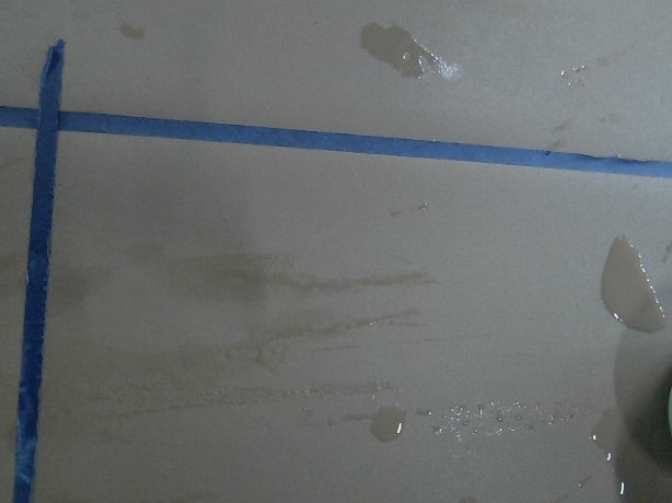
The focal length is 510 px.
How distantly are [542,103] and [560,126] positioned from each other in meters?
0.017

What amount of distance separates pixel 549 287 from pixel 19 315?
28.1 cm

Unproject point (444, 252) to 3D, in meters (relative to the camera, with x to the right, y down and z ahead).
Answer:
(0.061, 0.000, 0.283)

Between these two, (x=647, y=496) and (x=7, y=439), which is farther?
(x=647, y=496)

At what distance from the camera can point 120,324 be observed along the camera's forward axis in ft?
0.834

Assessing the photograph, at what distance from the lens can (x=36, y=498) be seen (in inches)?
9.60

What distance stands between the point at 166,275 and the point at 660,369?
288 millimetres

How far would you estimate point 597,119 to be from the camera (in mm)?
302

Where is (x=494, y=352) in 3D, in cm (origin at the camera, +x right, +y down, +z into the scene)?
(8.9, 5.7, 28.5)

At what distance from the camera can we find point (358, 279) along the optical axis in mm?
275

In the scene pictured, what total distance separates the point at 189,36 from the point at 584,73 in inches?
8.90

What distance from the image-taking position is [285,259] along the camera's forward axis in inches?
10.59

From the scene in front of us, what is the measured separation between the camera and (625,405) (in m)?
0.297

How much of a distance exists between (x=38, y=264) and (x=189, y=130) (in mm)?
100

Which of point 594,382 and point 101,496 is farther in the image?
point 594,382

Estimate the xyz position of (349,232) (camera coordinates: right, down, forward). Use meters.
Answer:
(0.007, -0.010, 0.275)

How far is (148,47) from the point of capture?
0.861ft

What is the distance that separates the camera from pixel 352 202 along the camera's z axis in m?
0.276

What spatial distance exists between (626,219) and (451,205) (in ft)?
0.358

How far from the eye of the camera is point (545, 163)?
29.6 centimetres

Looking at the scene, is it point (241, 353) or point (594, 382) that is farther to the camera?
point (594, 382)
